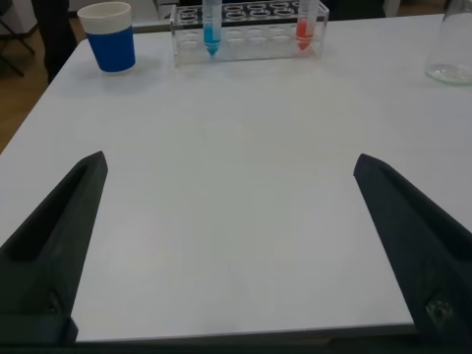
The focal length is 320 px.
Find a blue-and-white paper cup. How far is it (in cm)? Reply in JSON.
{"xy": [105, 18], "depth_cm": 43.8}
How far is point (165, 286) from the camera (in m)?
0.24
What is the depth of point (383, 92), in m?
0.43
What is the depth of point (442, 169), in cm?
31.5
